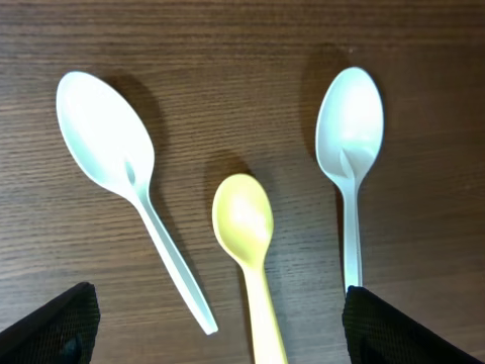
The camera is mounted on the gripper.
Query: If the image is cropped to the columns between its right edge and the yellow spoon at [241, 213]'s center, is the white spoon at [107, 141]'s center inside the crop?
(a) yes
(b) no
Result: b
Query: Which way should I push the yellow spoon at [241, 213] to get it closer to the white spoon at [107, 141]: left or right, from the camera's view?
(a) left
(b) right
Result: a
